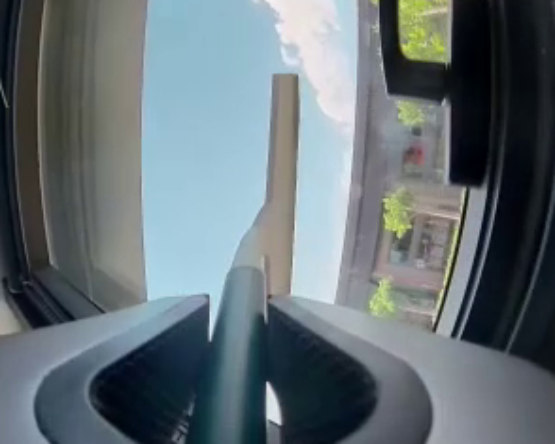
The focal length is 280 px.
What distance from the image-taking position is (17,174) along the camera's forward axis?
0.422 meters

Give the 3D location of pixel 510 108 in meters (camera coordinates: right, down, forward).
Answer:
(0.109, -0.046, 0.106)

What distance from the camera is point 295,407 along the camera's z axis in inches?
3.45

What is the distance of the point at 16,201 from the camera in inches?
17.14

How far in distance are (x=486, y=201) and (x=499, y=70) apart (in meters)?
0.064

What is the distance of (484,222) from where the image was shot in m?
0.132

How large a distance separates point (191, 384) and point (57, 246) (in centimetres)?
68.8

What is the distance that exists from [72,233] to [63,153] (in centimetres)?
19.3

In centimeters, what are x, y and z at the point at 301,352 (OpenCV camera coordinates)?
(0.7, 3.8, 8.3)

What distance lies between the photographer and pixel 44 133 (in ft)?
1.593

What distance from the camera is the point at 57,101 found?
0.487 m

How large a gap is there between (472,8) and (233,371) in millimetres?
192

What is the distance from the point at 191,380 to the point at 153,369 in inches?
1.00

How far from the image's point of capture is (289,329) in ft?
0.288

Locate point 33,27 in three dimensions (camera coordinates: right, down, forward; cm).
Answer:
(-49.0, -37.1, 36.3)

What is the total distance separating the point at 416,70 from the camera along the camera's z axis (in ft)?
0.439

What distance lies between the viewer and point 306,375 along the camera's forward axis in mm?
82

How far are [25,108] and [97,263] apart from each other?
38.3 cm
